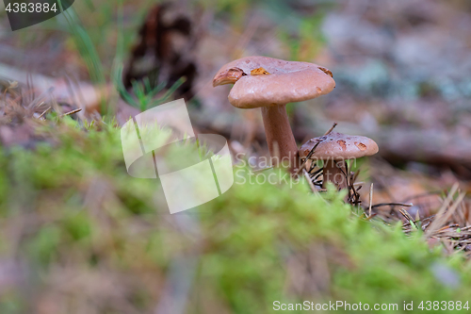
The mushroom stem at (280, 136) less wide than 3 centimeters?
A: No
B: Yes

B

Checking: how far is the mushroom stem at (280, 136) from my camera right now?
A: 26.2 centimeters
B: 38.9 centimeters

A

